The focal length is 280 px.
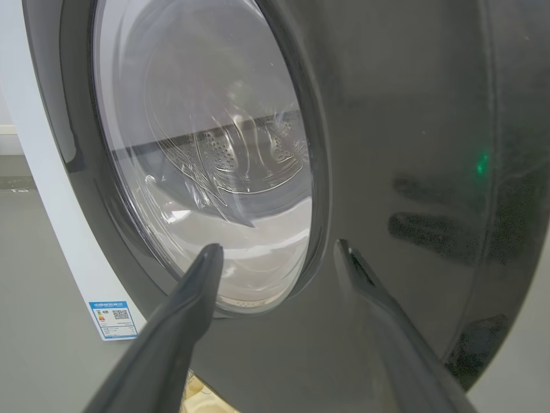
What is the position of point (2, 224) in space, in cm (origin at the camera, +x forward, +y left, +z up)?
(93.7, 90.9, -6.0)

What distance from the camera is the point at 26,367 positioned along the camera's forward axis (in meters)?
0.53

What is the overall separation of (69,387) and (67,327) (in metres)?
0.15

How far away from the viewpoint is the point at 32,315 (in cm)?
63.1

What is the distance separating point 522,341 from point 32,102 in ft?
3.32

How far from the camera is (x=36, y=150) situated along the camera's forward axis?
370mm

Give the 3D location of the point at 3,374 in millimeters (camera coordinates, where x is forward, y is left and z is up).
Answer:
(511, 502, -309)

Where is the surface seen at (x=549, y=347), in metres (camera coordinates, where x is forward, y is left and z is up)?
(0.596, -0.629, -0.326)

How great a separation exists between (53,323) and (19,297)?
0.14 meters

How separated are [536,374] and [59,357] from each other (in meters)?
0.96

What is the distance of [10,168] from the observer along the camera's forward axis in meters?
1.23

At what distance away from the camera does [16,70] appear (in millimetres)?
321

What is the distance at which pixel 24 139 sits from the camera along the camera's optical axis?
361 millimetres

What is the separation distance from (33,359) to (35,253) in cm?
39.1

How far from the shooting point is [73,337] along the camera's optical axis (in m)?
0.59

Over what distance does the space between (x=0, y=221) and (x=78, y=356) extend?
72.3 cm

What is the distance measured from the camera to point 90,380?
0.51 metres

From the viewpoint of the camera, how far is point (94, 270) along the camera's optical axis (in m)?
0.47
